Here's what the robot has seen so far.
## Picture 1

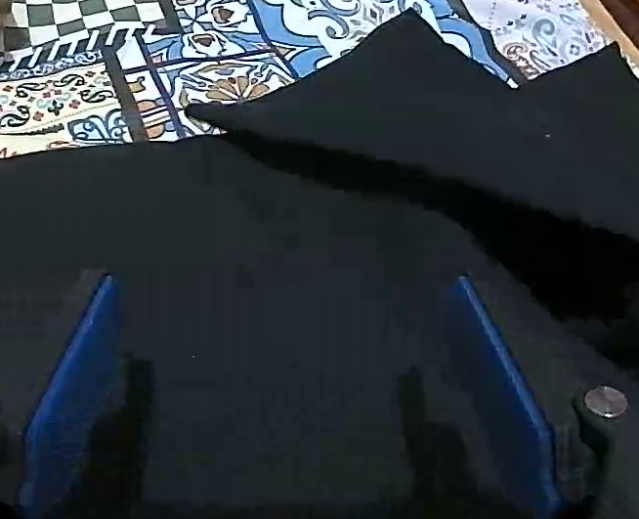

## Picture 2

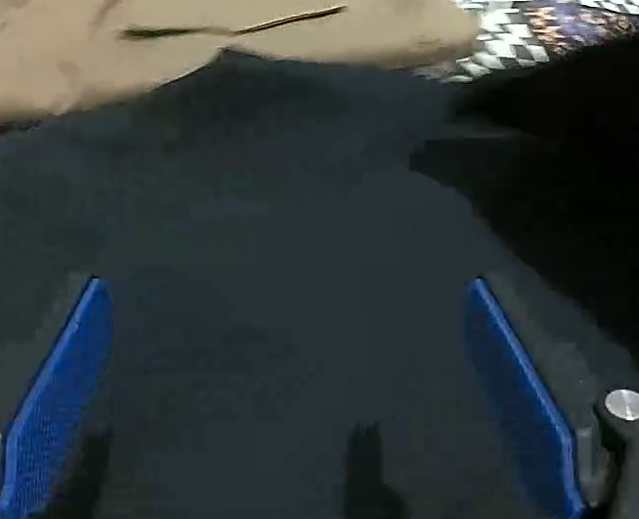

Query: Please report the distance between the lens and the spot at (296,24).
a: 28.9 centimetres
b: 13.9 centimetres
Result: a
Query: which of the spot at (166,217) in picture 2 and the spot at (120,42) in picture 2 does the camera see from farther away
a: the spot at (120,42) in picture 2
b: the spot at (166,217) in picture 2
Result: a
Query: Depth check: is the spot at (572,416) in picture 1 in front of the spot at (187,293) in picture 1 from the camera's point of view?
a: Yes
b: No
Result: a
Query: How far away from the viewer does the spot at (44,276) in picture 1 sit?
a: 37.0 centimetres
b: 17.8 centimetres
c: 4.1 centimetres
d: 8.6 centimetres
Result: b
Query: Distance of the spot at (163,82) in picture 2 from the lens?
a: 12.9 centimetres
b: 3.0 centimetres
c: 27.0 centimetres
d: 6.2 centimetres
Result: c
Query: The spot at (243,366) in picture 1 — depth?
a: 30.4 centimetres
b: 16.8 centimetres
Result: b
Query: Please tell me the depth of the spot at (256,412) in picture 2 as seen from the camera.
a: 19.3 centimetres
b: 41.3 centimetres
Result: a
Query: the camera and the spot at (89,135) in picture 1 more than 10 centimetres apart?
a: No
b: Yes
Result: b
